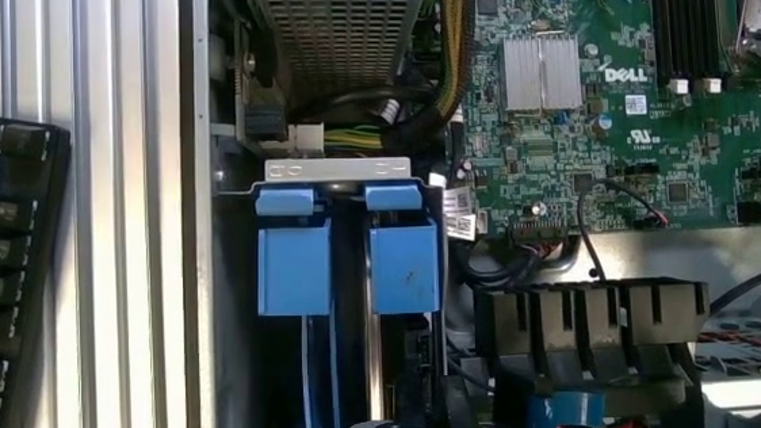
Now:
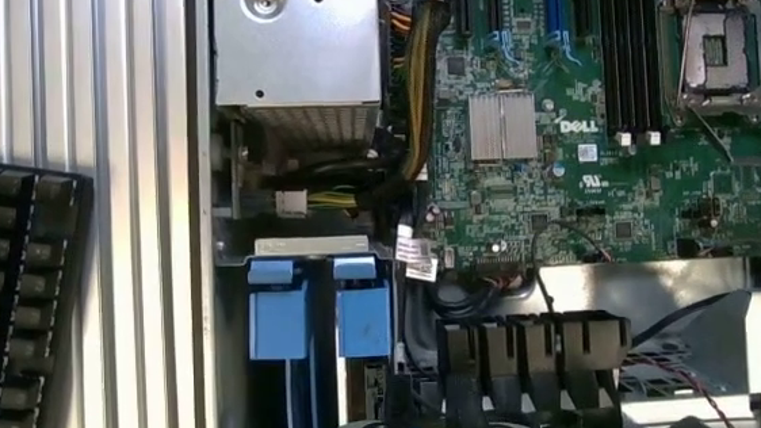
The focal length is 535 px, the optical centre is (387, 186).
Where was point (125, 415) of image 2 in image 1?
[105, 407]
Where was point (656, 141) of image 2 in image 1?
[716, 89]
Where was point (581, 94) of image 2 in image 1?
[628, 38]
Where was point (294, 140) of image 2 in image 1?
[306, 73]
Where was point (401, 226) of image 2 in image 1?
[433, 176]
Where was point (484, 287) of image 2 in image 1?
[521, 257]
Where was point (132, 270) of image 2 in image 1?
[114, 239]
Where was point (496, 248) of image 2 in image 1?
[536, 210]
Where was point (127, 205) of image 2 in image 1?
[110, 164]
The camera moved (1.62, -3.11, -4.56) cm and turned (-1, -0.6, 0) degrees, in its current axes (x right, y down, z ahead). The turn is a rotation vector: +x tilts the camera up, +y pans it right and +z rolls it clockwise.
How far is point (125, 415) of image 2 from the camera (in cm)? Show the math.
Match in image 1: (105, 407)
Lens distortion: small
Without the rotation = (105, 407) rotated by (1, 0.6, 0) degrees = (114, 395)
Shift in y = 395 - 415 = -20 px
Pixels from centre = 395 - 186 = 209 px
Depth = (focal length × move down - pixels from centre × move ahead) / shift = (535 × (-3.11) - 209 × (-4.56)) / (-20) = (-1663.85 - (-953.04)) / (-20) = -710.81 / (-20) = 35.5 cm
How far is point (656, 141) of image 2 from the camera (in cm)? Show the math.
Match in image 1: (716, 89)
Lens distortion: small
Without the rotation = (716, 89) rotated by (1, 0.6, 0) degrees = (725, 79)
Shift in x = 725 - 656 = 69 px
Pixels from centre = 725 - 387 = 338 px
Depth = (focal length × move right - pixels from centre × move ahead) / shift = (535 × 1.62 - 338 × (-4.56)) / 69 = (866.7 - (-1541.28)) / 69 = 2407.98 / 69 = 34.9 cm
